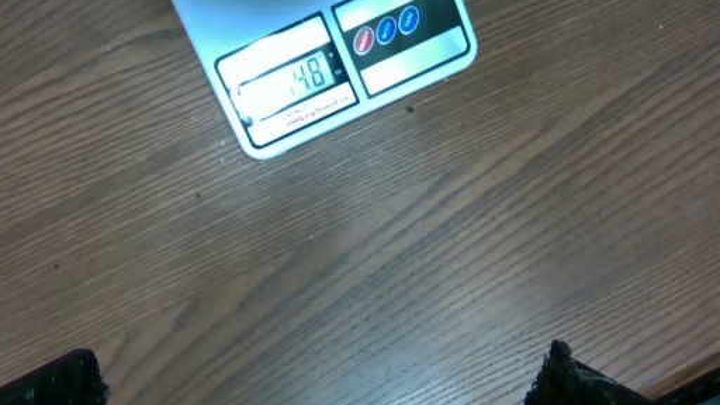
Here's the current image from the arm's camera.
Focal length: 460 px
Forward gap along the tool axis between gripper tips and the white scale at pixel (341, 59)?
About 0.206 metres.
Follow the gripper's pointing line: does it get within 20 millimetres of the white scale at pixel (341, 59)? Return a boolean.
false
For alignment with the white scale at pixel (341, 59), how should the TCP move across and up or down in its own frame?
0.008 metres to the right and 0.037 metres up.
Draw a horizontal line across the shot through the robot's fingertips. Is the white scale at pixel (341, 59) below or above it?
Above.
